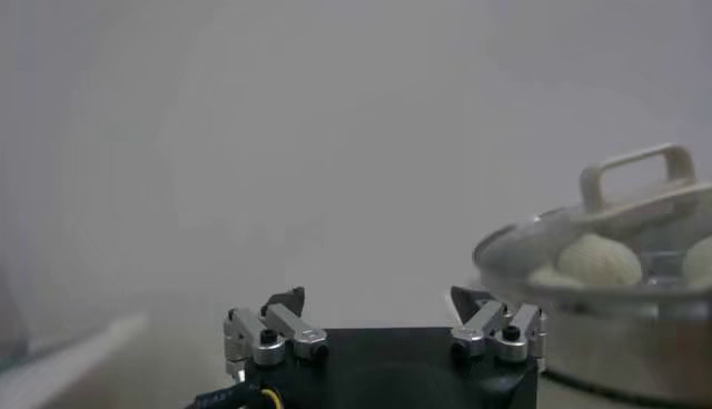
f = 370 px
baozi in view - yes
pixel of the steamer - column 623, row 345
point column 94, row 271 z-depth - 61.5 cm
